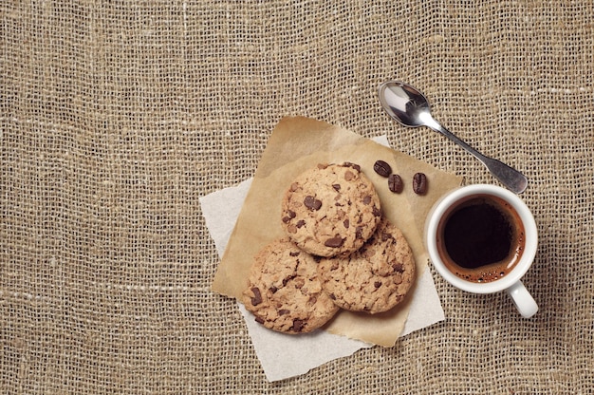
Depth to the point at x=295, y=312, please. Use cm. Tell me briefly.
Its depth is about 61.2 cm.
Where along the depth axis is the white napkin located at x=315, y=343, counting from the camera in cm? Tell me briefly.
Close to 62.8 cm.
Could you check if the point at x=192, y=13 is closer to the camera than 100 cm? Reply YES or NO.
YES
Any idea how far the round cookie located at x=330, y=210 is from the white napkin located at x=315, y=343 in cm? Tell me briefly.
It's about 9.0 cm.
